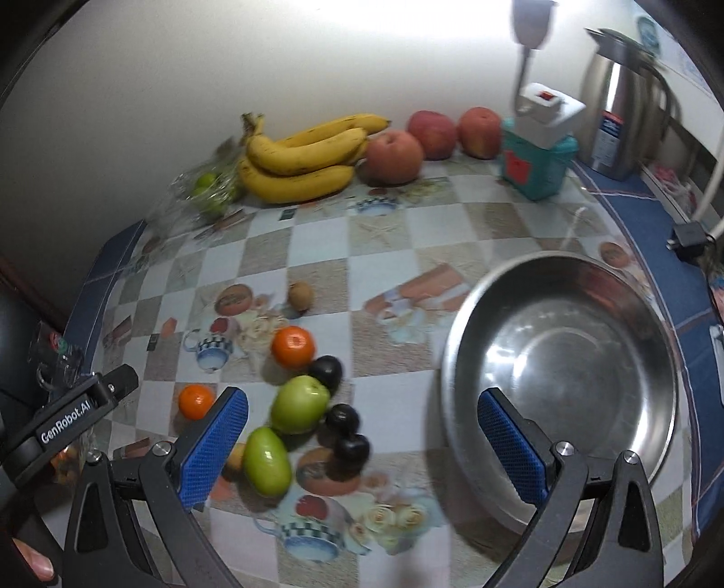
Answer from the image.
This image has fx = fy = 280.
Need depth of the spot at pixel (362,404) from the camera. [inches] Approx. 8.2 in
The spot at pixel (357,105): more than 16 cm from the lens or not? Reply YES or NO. YES
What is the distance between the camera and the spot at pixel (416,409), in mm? Approx. 197 mm
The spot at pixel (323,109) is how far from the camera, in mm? Approx. 350 mm
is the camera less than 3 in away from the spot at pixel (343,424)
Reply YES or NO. NO
